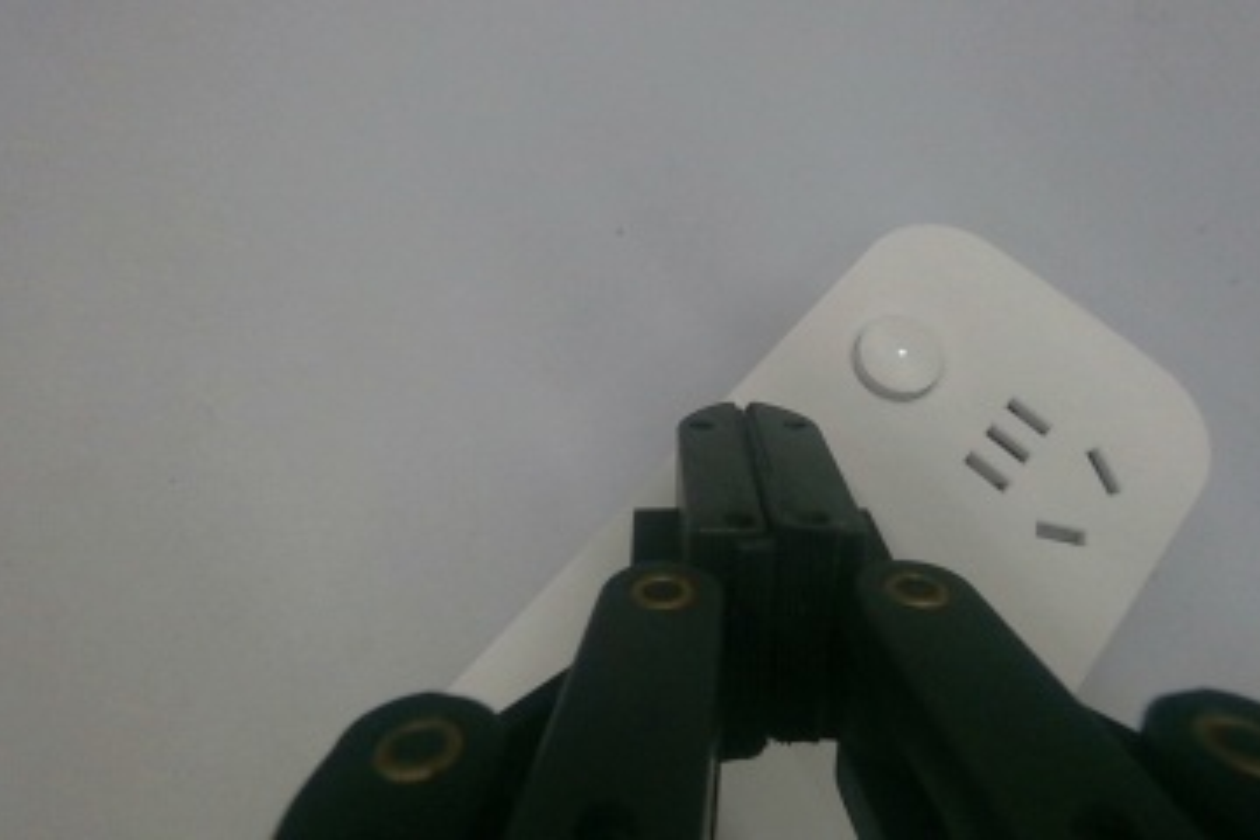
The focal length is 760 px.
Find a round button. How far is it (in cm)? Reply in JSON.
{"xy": [897, 355], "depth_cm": 12.7}
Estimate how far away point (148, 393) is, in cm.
15.2
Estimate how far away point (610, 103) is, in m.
0.187
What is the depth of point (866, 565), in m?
0.075
